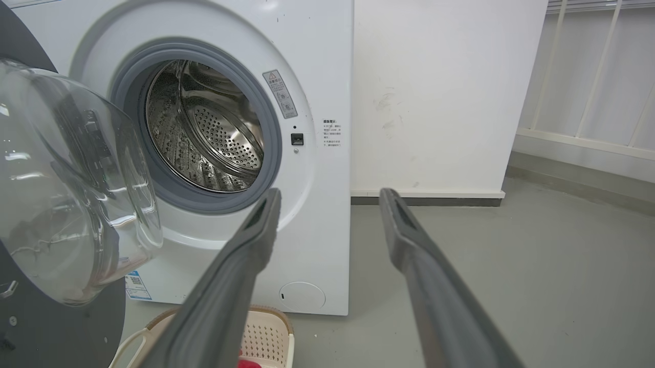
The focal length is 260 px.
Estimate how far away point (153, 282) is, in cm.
65.8
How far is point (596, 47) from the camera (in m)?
1.043
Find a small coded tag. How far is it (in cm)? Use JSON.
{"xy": [135, 288], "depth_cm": 67.7}
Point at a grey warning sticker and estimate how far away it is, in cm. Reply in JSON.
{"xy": [271, 75], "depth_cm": 42.8}
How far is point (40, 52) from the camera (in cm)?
42.2
